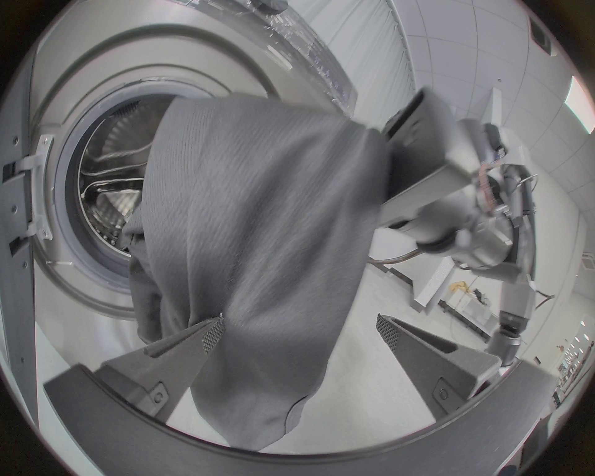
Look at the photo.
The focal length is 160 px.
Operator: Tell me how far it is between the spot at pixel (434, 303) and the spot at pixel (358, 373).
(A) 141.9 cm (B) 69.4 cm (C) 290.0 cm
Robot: (A)
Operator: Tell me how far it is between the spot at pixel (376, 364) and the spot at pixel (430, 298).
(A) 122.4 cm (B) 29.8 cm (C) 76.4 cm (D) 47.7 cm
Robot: (A)
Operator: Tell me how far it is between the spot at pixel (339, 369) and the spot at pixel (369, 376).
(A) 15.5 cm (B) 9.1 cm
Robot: (A)
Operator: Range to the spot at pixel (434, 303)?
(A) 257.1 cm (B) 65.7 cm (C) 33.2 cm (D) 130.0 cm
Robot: (D)
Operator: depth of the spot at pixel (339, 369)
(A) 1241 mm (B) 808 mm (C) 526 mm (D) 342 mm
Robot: (C)
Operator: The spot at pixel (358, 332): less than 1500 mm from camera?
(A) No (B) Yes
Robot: (B)
